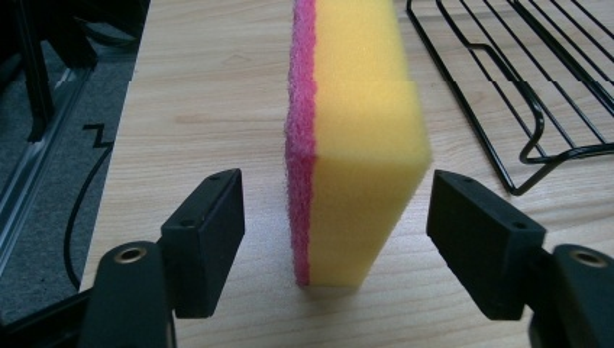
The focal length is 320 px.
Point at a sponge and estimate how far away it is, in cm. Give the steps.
Location: (356, 141)
Edges: (286, 142), (427, 142)
Apparent span = 427 - 286 = 141 px
Actual span ≈ 3.0 cm
Distance = focal length * actual span / apparent span = 320 * 3.0 / 141 = 6.8 cm
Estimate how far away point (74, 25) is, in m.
1.05
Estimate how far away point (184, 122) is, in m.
0.21
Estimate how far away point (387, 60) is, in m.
0.08
